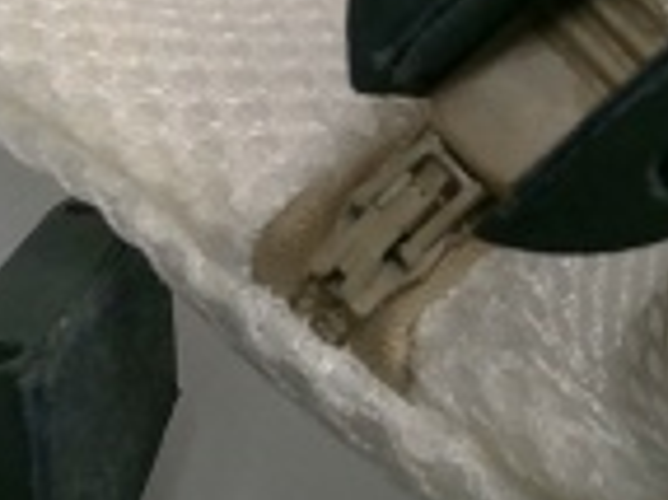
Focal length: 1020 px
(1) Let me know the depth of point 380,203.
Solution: 6.7 centimetres
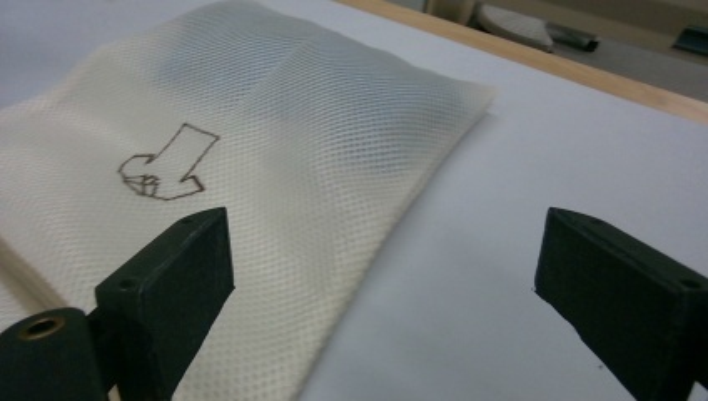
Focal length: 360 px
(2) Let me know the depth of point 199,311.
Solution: 8.0 centimetres
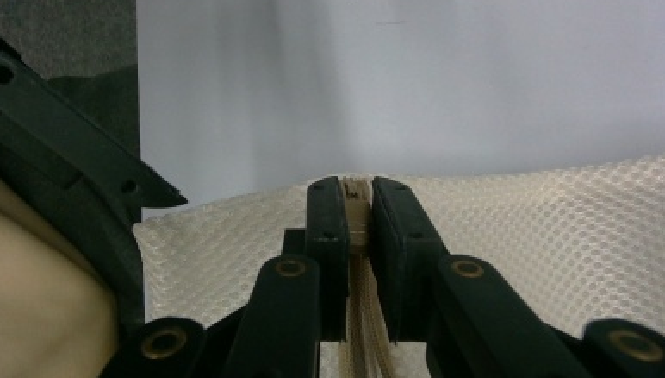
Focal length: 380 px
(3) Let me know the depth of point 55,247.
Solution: 21.9 centimetres
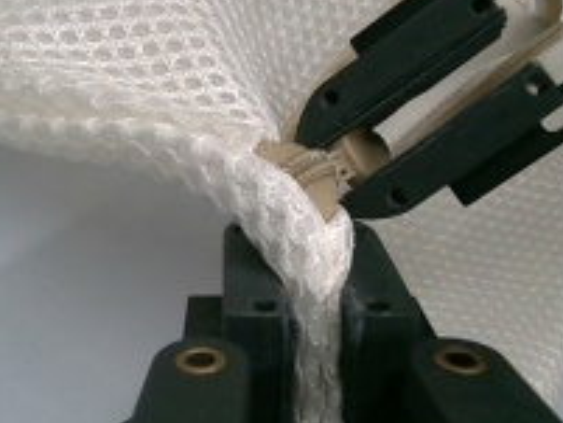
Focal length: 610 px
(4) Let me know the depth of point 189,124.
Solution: 8.4 centimetres
